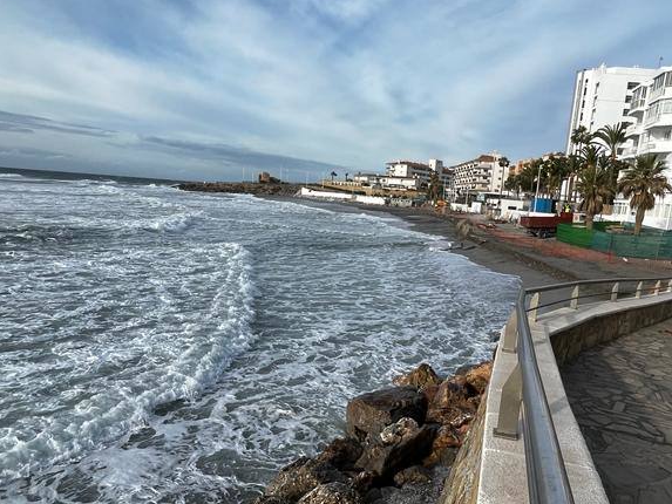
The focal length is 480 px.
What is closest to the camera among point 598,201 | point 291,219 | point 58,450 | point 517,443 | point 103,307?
point 517,443

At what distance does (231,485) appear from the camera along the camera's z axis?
6.59m

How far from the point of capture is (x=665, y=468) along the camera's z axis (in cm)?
389

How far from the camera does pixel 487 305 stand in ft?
56.9

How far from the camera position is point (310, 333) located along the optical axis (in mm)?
13390

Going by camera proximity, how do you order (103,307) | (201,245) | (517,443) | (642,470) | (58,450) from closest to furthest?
(517,443) → (642,470) → (58,450) → (103,307) → (201,245)

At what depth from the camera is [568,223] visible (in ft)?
130

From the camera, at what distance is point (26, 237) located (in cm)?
2834

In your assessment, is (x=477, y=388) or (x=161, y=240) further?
(x=161, y=240)

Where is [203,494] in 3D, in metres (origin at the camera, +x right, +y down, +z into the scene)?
(-1.74, 3.27, 6.42)

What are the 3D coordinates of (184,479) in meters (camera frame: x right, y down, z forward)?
(-2.05, 3.20, 6.70)

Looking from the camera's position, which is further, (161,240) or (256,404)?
(161,240)

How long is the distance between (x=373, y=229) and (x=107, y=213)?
24519 millimetres

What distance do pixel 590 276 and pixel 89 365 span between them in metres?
21.6

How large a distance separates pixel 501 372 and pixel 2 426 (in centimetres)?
777

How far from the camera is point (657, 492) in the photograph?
3540mm

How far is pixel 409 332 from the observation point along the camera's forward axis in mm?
13714

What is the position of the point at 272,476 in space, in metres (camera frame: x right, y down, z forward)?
(-0.87, 3.24, 6.75)

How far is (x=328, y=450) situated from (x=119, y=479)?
286 centimetres

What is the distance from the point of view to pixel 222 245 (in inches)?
1223

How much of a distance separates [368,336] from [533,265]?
1827 centimetres

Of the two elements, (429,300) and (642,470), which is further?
(429,300)

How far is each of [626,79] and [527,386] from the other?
8808cm
